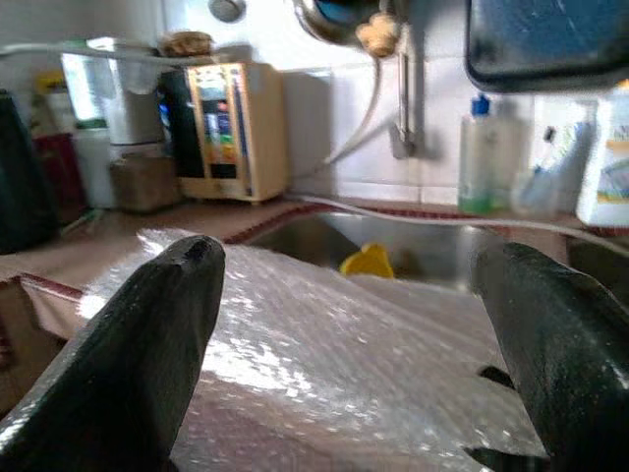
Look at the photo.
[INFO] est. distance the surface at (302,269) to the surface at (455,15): 22 in.
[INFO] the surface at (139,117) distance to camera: 32 in.
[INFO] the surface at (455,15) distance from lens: 27 in.
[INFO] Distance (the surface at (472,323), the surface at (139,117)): 30 in.
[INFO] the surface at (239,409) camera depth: 13 in.
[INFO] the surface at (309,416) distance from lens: 11 in.
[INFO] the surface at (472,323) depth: 13 in.
